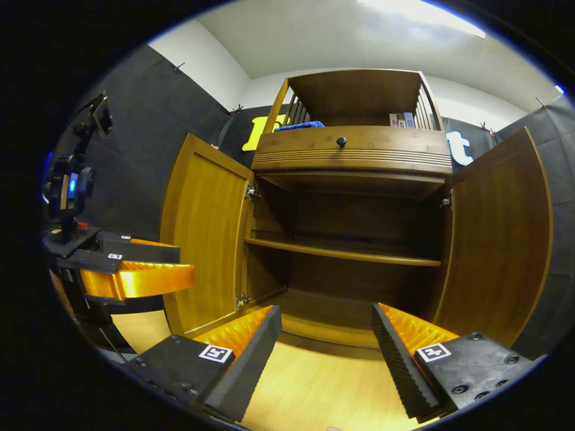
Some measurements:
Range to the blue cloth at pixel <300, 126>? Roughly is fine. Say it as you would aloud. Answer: twenty-three inches
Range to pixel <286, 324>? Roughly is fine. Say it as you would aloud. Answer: twenty inches
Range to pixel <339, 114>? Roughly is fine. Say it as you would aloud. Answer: thirty-six inches
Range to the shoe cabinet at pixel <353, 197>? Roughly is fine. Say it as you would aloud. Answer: thirty inches
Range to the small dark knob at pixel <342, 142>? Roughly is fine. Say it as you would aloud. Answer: seventeen inches
